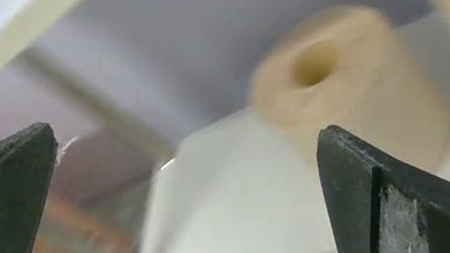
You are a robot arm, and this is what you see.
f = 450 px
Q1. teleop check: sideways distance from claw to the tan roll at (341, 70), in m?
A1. right: 0.094 m

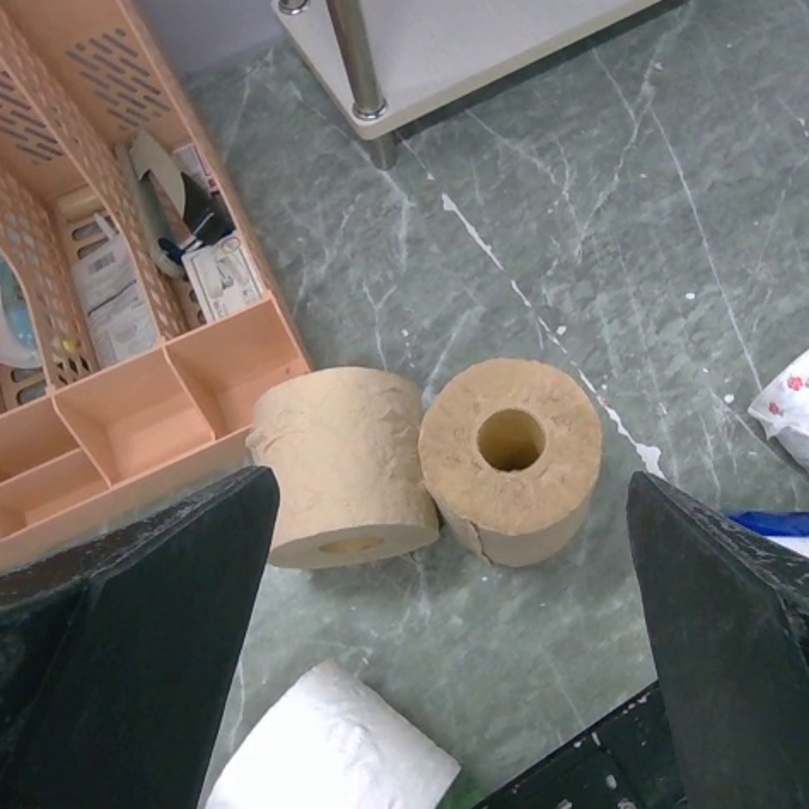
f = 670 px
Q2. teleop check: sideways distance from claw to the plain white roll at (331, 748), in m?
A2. left: 0.078 m

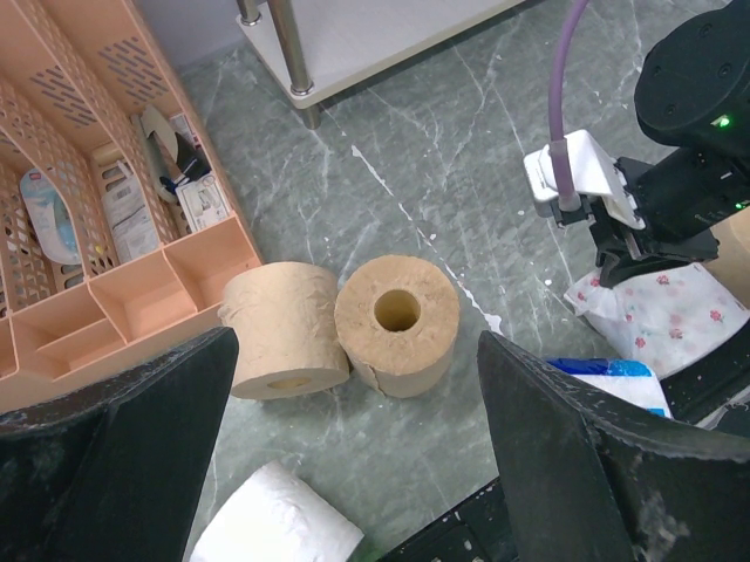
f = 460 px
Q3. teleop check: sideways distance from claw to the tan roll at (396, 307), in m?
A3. right: 0.018 m

